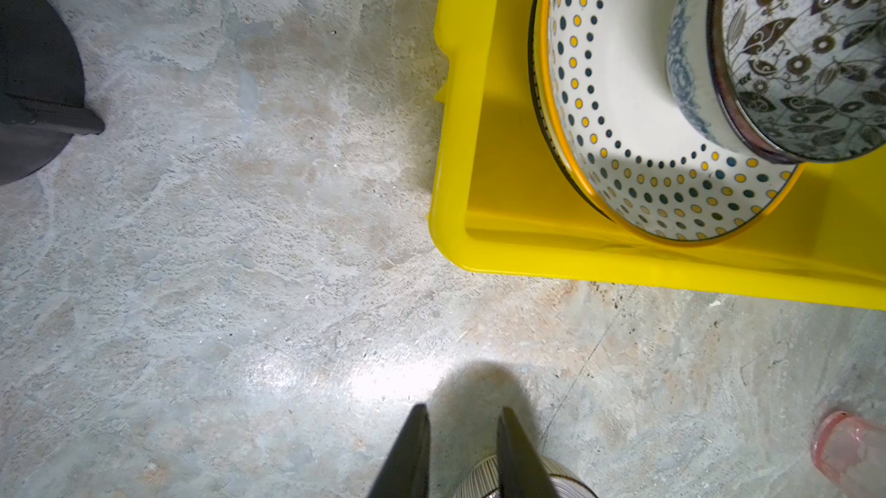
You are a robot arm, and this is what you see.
Q: I need to point straight at the yellow plastic bin at pixel 456,120. How much left/right, how much up/down (centimeters)? Roughly is fine. Say it as you would aloud.
A: Zero centimetres left, then six centimetres up.
Q: How far do I need to slide sideways to line up with the blue floral bowl at pixel 685,71 (centimeters)? Roughly is fine. Say it as you would aloud.
A: Eleven centimetres right.
Q: Find the gripper displacement, left-right and up-down in the camera view, that aligns it with the lilac bowl at pixel 472,496. Answer in centimeters. Roughly is fine. Say it as you would aloud.
A: One centimetre right, then fourteen centimetres down.
Q: What's the approach distance from the fingertips to the yellow plastic bin at pixel 456,120 (centimeters)? Roughly is fine. Say it as you would aloud.
A: Seven centimetres.
Q: vertical distance from gripper axis to the blue floral bowl at pixel 685,71 (gripper frame) (centimeters)? Roughly is fine. Say it as you would aloud.
A: Seven centimetres up.
